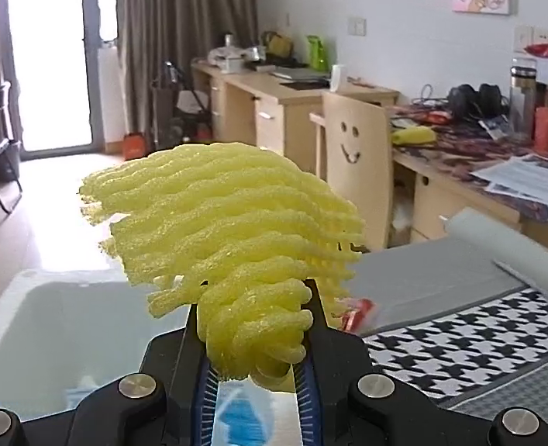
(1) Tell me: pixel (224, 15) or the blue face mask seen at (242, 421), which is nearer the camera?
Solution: Should be the blue face mask seen at (242, 421).
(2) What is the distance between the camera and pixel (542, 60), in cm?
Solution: 119.2 cm from the camera.
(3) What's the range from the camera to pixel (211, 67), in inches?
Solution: 119.3 in from the camera.
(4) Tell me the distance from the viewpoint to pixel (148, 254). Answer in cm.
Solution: 10.4 cm.
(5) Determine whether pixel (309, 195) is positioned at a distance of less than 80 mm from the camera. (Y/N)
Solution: N
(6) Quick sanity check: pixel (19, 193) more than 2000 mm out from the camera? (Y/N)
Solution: Y
